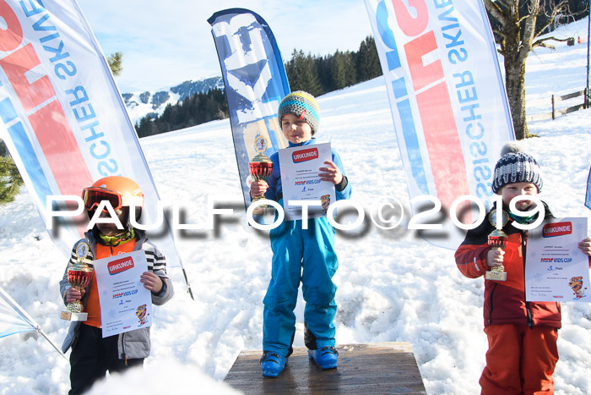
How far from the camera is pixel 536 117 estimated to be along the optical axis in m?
13.9

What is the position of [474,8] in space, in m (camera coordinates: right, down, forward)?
(1.46, -1.55, 3.14)

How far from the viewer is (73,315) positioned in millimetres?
2199

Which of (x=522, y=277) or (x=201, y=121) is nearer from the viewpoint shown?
(x=522, y=277)

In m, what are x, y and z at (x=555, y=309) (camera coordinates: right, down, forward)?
(1.51, 0.65, 2.22)

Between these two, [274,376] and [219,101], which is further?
[219,101]

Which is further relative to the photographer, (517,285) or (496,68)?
(496,68)

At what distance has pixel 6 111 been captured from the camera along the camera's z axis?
3.82 m

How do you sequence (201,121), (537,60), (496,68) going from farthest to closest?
(201,121) > (537,60) > (496,68)

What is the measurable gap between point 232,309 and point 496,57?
11.4 ft

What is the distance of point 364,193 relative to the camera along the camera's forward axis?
718 cm

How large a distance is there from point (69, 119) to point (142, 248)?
2136mm

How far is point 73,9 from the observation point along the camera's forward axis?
11.9 feet

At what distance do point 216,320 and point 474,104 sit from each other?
3255mm

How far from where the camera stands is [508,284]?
229cm

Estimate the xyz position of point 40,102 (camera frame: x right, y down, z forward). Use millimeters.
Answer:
(-2533, -941, 3811)

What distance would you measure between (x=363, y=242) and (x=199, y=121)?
65417 mm

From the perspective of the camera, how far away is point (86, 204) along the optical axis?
2402mm

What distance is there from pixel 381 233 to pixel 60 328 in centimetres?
418

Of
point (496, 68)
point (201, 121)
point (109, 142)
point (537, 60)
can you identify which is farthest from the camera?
point (201, 121)

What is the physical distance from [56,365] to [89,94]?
2.60m

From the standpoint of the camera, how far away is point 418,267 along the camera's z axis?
14.5 feet

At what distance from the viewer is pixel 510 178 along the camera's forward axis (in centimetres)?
234
